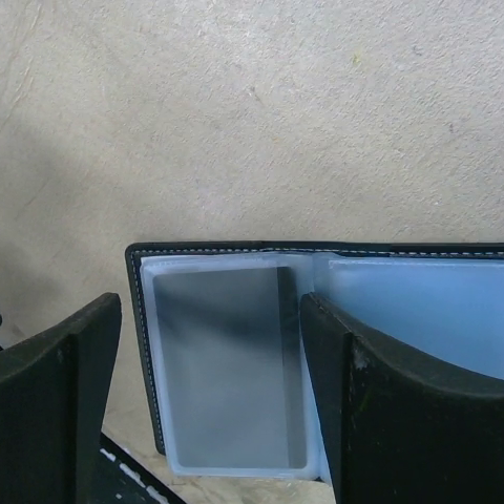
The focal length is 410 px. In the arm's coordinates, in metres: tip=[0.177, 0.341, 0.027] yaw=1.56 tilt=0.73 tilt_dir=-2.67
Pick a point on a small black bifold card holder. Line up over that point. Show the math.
Small black bifold card holder: pixel (235, 377)
Going straight down, the gripper lands at: (218, 295)
Gap right in the image: about 0.007 m
Gap up in the image: about -0.034 m
Image right, in the arm's axes = (cos(yaw), sin(yaw)) = (cos(1.56), sin(1.56)) = (0.011, 1.000)
Image up, in the arm's axes = (-sin(yaw), cos(yaw)) = (-1.000, 0.011)
Move = gap right * image right + gap up * image up = 0.007 * (0.011, 1.000) + (-0.034) * (-1.000, 0.011) = (0.034, 0.007) m
Goal = tip + move = (0.177, 0.341) + (0.034, 0.007) = (0.211, 0.348) m
Length of the move = sqrt(0.034^2 + 0.007^2) = 0.035 m
Lined up before the move (within 0.02 m)? 0.035 >= 0.02, so no
